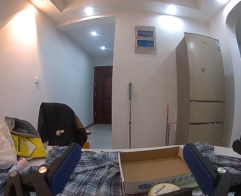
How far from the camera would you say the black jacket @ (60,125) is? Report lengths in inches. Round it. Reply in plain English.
The camera is separated from the black jacket @ (60,125) by 52 inches.
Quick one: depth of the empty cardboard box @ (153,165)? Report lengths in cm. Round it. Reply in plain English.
The depth of the empty cardboard box @ (153,165) is 36 centimeters.
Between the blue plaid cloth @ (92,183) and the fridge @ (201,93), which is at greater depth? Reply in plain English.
Between the blue plaid cloth @ (92,183) and the fridge @ (201,93), the object deeper in the scene is the fridge.
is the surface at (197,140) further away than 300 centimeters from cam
no
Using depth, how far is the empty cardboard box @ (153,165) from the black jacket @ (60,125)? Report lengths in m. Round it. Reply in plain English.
The Euclidean distance from the empty cardboard box @ (153,165) to the black jacket @ (60,125) measures 1.27 meters.
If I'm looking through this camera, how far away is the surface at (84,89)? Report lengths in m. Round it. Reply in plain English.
Seen from the camera, the surface at (84,89) lies at a depth of 3.73 meters.
